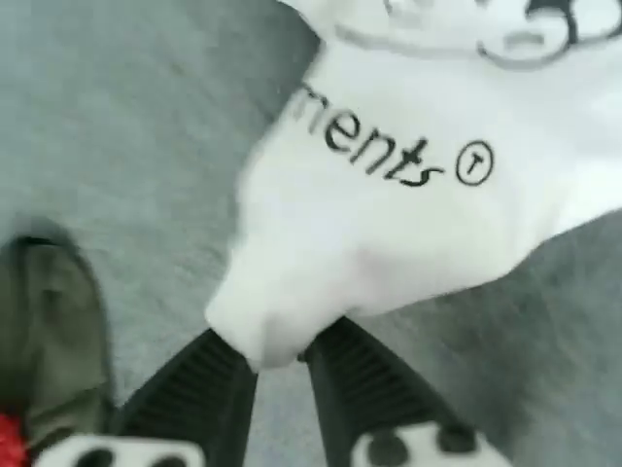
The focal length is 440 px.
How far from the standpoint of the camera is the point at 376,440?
0.250 feet

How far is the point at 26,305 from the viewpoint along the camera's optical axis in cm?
26.3

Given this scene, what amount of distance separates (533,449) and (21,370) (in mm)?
320

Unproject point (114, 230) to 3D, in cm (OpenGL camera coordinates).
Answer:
(-11.9, 0.3, -26.9)

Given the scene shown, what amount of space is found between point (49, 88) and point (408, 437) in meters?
0.28

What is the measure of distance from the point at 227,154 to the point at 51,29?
0.397 feet

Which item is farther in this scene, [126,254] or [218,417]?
[126,254]

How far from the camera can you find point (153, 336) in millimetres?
279

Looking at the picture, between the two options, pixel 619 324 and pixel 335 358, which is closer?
pixel 335 358

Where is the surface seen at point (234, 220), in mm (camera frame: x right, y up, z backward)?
(-44, 8, -259)

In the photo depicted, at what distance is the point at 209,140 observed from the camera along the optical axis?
0.25 m

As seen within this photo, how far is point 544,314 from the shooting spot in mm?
246

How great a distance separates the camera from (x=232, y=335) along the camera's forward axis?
114mm

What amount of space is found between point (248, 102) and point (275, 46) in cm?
3.3

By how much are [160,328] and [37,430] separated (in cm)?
11.0

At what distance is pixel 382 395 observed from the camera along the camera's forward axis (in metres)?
0.09

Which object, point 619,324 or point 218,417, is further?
point 619,324

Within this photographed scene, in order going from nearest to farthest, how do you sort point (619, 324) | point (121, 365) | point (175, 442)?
point (175, 442) < point (619, 324) < point (121, 365)

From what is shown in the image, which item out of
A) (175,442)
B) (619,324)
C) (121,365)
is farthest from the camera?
(121,365)

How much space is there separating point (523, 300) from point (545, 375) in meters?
0.05

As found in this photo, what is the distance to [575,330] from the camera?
24.5 cm

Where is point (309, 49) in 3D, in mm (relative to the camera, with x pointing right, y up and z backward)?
(0, 99, -235)

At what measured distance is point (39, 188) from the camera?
0.27 metres
